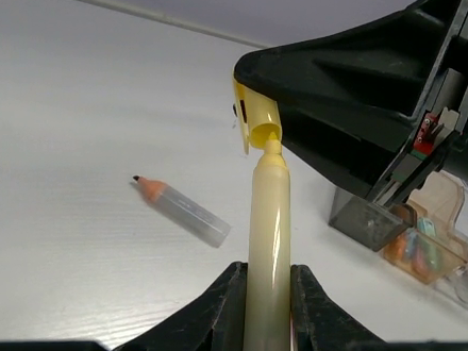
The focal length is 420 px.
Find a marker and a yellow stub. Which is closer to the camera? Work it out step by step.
Marker: pixel (168, 199), depth ≈ 38.7 cm
Yellow stub: pixel (255, 109), depth ≈ 17.5 cm
Compare the depths: 17.5 < 38.7
Closer to the camera: yellow stub
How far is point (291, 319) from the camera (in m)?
0.092
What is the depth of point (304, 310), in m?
0.098
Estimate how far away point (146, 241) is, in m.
0.359
